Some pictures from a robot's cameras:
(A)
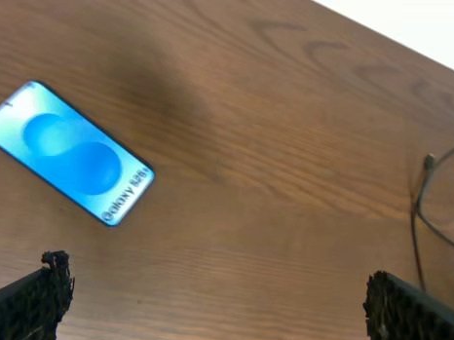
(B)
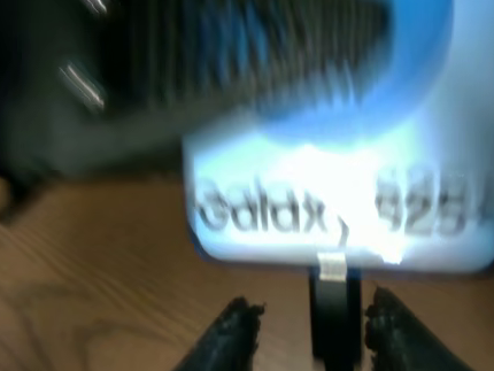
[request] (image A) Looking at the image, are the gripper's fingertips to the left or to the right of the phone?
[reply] right
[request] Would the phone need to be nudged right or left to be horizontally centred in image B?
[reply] left
